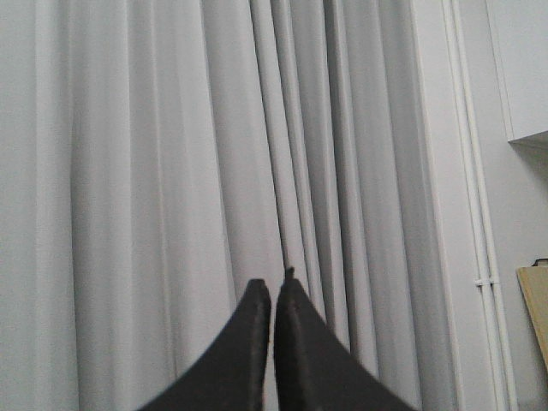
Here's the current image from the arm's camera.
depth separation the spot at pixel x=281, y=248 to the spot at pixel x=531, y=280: 35.7 centimetres
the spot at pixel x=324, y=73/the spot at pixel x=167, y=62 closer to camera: the spot at pixel x=167, y=62
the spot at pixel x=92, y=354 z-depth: 64.3 centimetres
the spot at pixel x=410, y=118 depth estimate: 110.8 centimetres
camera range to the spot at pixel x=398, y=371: 92.9 centimetres
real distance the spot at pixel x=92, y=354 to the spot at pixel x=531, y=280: 112.5 centimetres
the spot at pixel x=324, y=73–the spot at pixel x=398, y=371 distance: 67.7 centimetres
